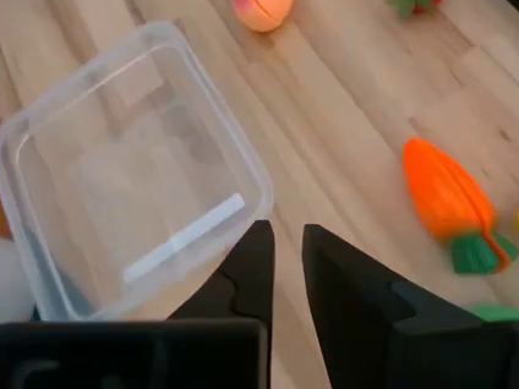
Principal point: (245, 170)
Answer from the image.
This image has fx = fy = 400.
camera frame (x right, y forward, z up): where is the toy carrot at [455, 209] relative to the fingertip point, in meters?

(0.116, 0.126, -0.003)

